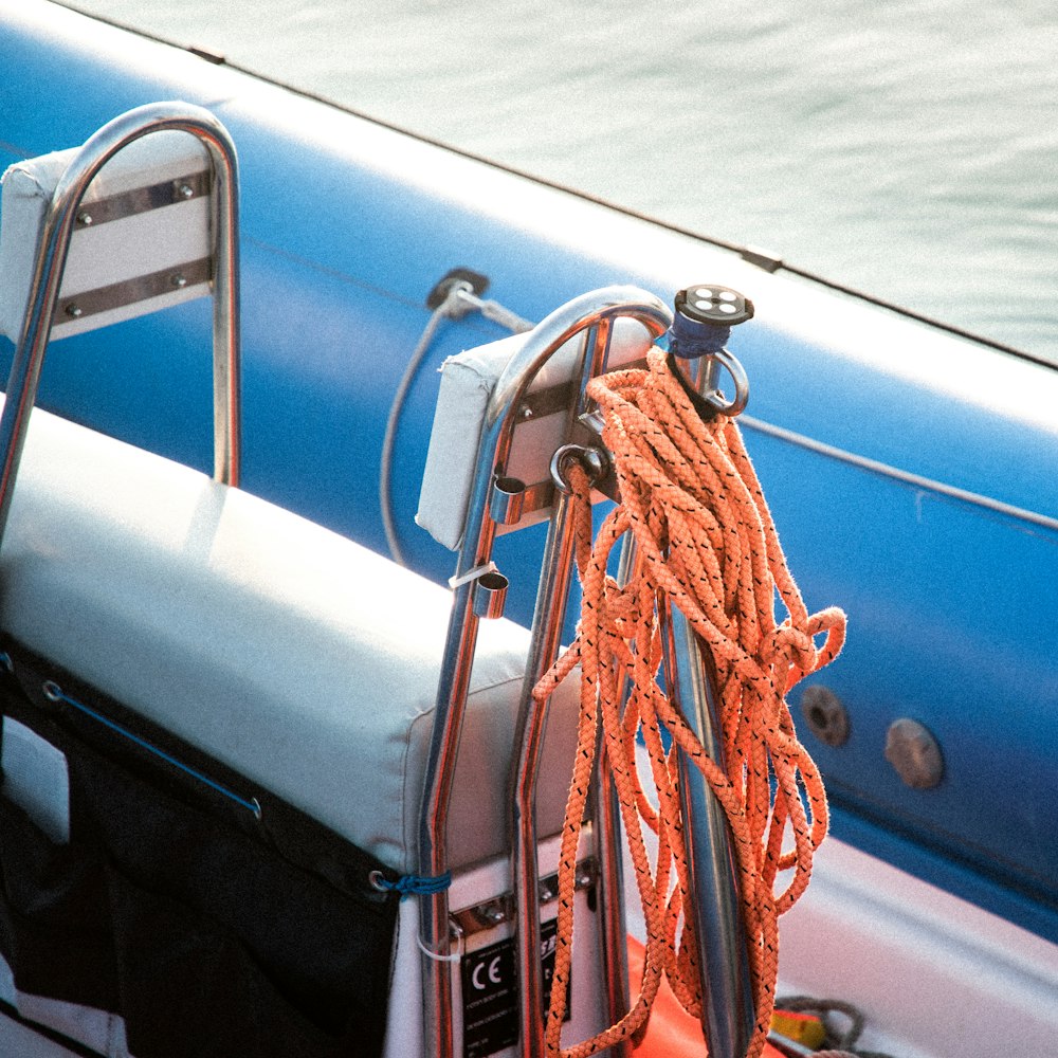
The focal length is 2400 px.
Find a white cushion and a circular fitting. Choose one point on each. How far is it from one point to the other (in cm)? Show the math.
White cushion: at (470, 421), depth ≈ 217.4 cm
Circular fitting: at (914, 753), depth ≈ 289.7 cm
Offset in the image plane ≈ 63.6 cm
Depth offset = 289.7 − 217.4 = 72.3 cm
Distance = √(offset in the image plane² + depth offset²) = √(63.6² + 72.3²) = 96.3 cm
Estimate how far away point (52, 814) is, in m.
2.481
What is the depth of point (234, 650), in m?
2.307
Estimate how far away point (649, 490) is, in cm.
211.2
